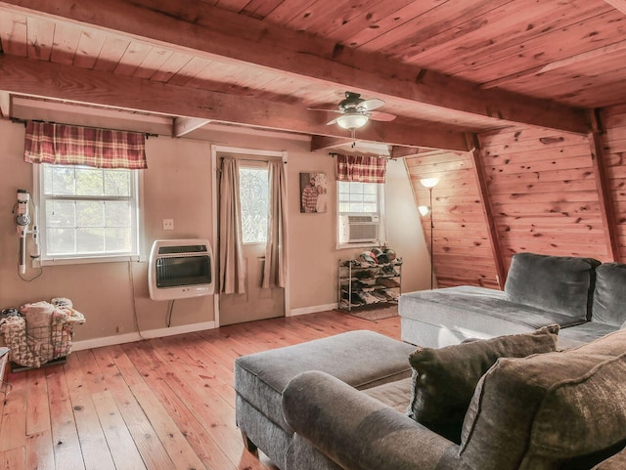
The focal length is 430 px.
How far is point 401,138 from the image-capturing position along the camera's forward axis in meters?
4.70

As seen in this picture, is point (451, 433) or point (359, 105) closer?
point (451, 433)

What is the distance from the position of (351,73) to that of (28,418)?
120 inches

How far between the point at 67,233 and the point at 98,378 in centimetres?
152

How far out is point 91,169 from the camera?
430 cm

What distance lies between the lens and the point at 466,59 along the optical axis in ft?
9.22

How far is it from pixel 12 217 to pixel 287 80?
2799mm

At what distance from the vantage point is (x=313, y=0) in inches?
79.3

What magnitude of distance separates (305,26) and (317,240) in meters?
3.68

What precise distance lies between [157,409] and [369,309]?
3539 millimetres

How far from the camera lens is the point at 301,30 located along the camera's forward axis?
2346 millimetres

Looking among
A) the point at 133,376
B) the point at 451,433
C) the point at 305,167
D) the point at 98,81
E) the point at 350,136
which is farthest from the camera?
the point at 305,167

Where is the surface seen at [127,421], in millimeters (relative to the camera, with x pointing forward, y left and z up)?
(2783, 1199, -1208)

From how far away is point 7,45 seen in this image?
258 cm

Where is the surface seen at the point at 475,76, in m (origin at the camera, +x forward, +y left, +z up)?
(3.20, -1.21, 1.18)

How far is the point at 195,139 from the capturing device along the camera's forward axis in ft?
15.7

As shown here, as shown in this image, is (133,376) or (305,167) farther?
(305,167)

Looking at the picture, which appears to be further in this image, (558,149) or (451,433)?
(558,149)

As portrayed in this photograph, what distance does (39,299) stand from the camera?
4.02m

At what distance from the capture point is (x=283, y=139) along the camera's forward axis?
5.43 m

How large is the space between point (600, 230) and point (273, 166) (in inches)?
148

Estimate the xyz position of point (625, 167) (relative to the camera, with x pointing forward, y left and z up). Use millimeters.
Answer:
(4152, -3016, 651)

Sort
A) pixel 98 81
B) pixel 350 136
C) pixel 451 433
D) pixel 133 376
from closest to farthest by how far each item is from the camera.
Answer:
1. pixel 451 433
2. pixel 98 81
3. pixel 133 376
4. pixel 350 136
